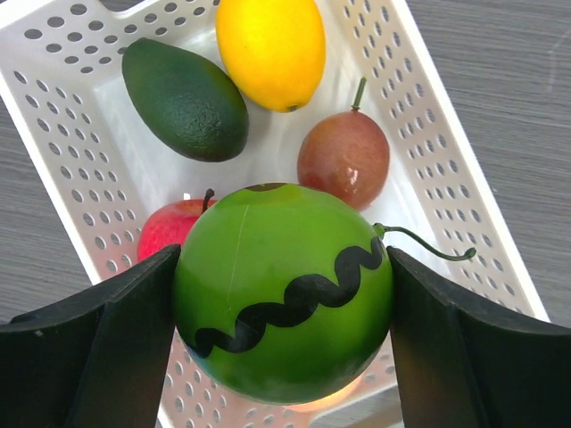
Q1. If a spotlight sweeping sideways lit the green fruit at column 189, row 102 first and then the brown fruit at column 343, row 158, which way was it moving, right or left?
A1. Right

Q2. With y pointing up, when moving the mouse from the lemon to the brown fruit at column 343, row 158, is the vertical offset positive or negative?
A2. Negative

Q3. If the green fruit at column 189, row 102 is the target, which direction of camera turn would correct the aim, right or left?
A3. Left

